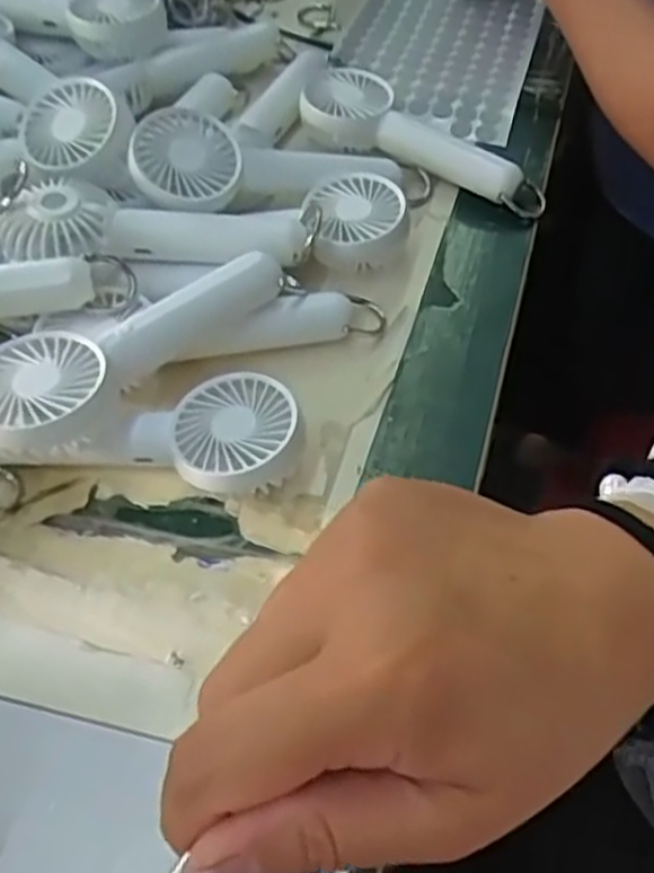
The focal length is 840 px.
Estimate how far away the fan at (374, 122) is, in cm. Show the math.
Opposite edges: (299, 101), (543, 196)
Actual span ≈ 15.9 cm
Apparent span = √((543 - 299)² + (196 - 101)²) = 262 px
Depth = focal length · actual span / apparent span = 840 · 15.9 / 262 = 51.0 cm
